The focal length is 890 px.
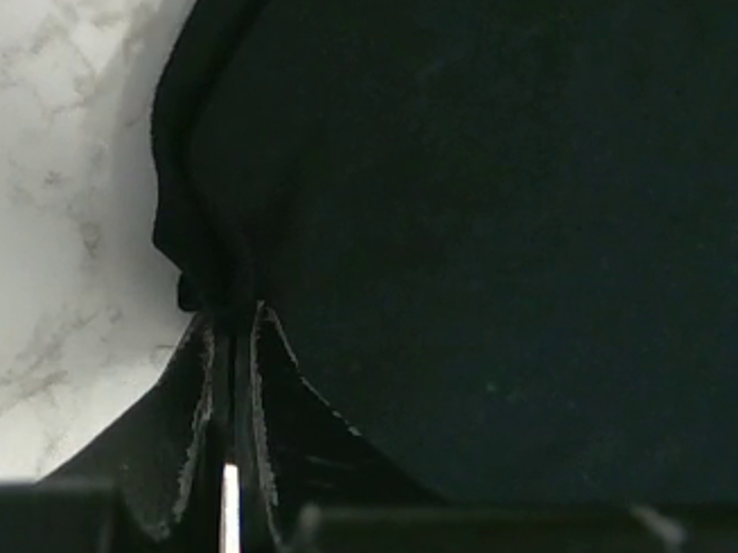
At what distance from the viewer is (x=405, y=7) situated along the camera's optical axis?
153mm

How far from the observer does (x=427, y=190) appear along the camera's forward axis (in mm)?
168

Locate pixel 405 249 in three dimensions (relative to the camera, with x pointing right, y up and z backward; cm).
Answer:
(0.6, 0.5, -17.0)

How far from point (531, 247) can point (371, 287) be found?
38 millimetres

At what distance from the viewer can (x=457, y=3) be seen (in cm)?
15.8

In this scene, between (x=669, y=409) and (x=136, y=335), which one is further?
(x=669, y=409)

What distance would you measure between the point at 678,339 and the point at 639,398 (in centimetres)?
1.6

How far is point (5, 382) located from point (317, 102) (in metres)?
0.069

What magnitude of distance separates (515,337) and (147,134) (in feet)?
0.305

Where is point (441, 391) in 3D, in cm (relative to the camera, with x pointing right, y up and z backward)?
(1.4, -2.3, -18.7)

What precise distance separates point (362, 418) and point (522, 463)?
0.154 feet

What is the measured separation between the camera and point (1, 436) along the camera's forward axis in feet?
0.454

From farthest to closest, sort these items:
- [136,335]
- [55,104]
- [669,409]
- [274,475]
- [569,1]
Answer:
1. [669,409]
2. [569,1]
3. [136,335]
4. [55,104]
5. [274,475]

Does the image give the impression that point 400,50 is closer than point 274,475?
No

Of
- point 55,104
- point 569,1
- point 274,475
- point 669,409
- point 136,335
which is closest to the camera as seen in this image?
point 274,475

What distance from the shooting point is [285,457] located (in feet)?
0.282

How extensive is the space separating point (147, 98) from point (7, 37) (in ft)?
0.076

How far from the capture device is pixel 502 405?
0.197m

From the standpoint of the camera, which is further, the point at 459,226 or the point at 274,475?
the point at 459,226

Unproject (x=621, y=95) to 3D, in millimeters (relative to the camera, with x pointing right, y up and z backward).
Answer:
(50, 37, -184)

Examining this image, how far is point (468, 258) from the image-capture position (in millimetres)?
178

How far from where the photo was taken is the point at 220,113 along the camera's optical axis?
141 mm

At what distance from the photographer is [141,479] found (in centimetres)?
7.9
